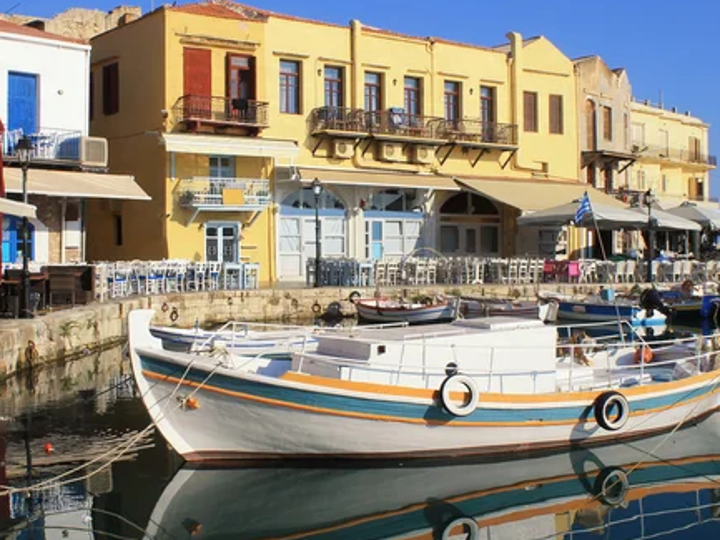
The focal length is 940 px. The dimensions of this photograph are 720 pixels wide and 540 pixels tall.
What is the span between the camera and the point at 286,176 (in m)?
29.6

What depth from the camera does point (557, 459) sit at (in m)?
11.4

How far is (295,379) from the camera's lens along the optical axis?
9.93 meters

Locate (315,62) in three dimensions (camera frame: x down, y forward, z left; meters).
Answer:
(-6.73, 30.30, 1.46)

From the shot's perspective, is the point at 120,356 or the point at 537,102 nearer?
the point at 120,356

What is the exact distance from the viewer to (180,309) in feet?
75.6

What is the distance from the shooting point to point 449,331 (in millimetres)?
11478

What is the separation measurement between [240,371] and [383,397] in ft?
5.16

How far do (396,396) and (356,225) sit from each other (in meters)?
21.3

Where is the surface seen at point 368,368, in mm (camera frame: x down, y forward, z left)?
(1080, 10348, -90)

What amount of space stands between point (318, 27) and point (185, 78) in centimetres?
523

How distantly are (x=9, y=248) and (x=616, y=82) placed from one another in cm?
2634

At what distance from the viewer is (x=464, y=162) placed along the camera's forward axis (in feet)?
112

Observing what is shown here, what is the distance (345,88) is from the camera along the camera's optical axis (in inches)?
1227

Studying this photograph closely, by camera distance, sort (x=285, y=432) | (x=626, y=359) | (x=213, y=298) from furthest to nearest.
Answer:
1. (x=213, y=298)
2. (x=626, y=359)
3. (x=285, y=432)

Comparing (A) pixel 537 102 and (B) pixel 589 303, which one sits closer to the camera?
(B) pixel 589 303

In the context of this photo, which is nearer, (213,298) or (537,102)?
(213,298)

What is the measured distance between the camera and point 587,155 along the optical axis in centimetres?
3828

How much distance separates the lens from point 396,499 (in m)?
9.63

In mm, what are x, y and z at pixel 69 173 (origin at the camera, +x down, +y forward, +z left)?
(-2484, 23884, 7494)

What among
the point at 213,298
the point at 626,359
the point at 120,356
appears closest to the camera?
the point at 626,359

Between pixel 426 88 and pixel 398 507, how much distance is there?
2509 cm

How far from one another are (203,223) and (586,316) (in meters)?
11.4
